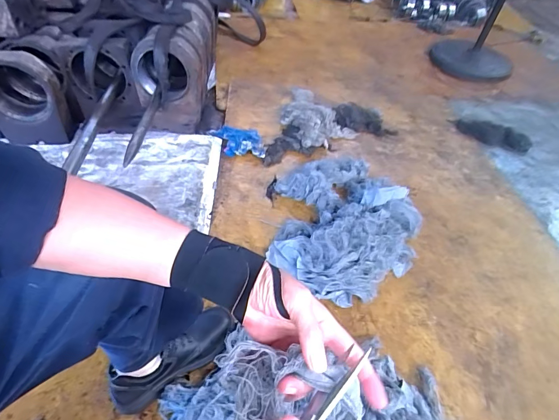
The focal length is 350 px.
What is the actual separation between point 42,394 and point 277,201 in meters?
0.720

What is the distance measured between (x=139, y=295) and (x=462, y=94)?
1649 millimetres

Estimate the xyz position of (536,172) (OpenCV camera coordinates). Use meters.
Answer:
(0.893, -0.131, 1.201)

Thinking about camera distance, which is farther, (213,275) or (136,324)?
(136,324)

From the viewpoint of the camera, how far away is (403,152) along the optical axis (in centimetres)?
125.0

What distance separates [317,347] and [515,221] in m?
1.027

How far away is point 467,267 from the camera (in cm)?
93.7

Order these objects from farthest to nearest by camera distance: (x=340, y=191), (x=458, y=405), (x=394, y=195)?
(x=340, y=191) → (x=394, y=195) → (x=458, y=405)

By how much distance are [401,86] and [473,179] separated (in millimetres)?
597

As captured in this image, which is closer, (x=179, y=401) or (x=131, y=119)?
(x=179, y=401)

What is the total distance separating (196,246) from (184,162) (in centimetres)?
86.4

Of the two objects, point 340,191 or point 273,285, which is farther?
point 340,191

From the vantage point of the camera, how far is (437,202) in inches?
43.21

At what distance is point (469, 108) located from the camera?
147.7 cm

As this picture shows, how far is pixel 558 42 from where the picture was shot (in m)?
2.152

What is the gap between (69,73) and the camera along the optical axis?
1211mm

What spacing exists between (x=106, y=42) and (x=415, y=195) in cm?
115.6

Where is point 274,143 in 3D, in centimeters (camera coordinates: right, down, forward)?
(-1.7, -23.5, 123.1)

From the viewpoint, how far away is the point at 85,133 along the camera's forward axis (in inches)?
42.41

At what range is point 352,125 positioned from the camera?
1.313 metres

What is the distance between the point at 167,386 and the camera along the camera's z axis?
67.1cm

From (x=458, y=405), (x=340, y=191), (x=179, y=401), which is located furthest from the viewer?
(x=340, y=191)

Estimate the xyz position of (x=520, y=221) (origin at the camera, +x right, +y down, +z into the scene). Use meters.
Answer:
(0.728, 0.036, 1.043)
